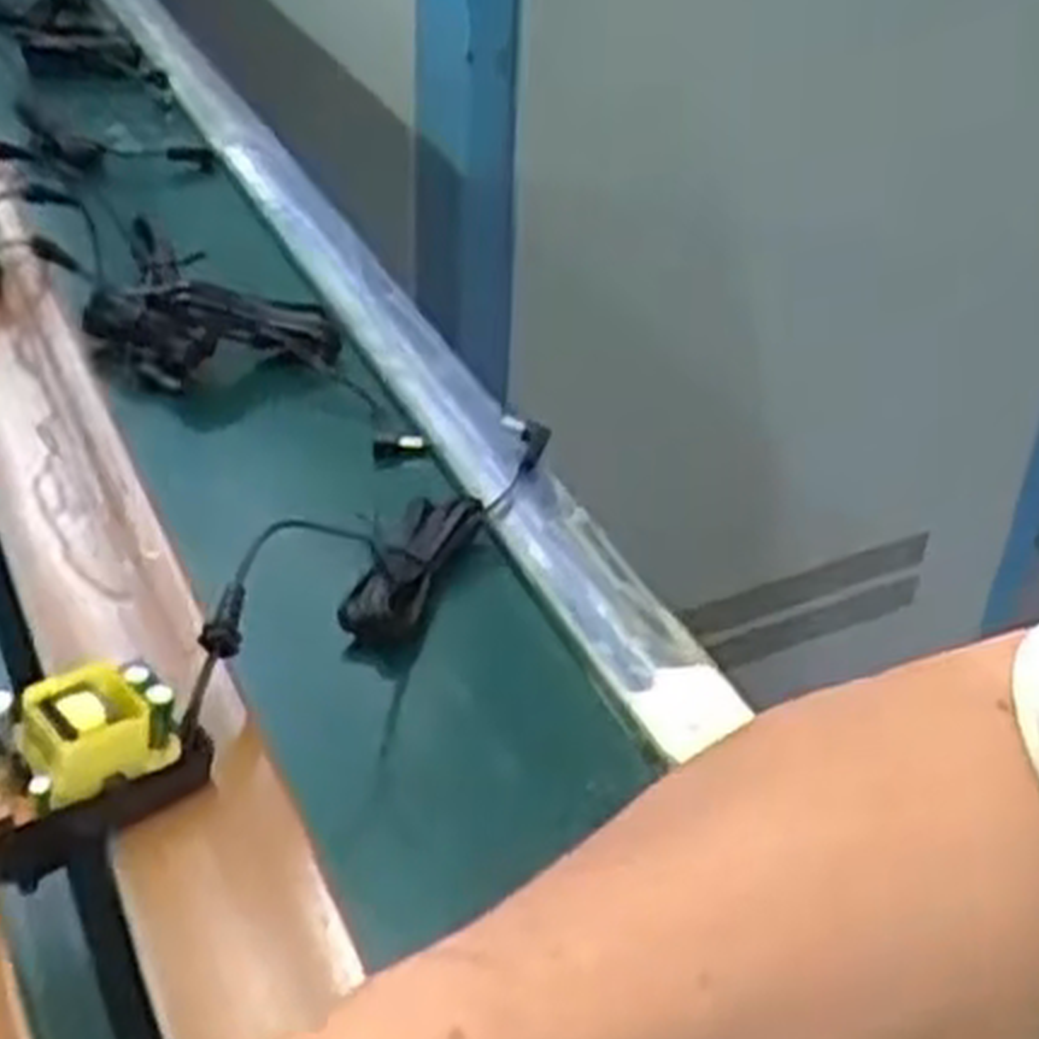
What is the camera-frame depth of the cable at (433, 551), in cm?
55.3
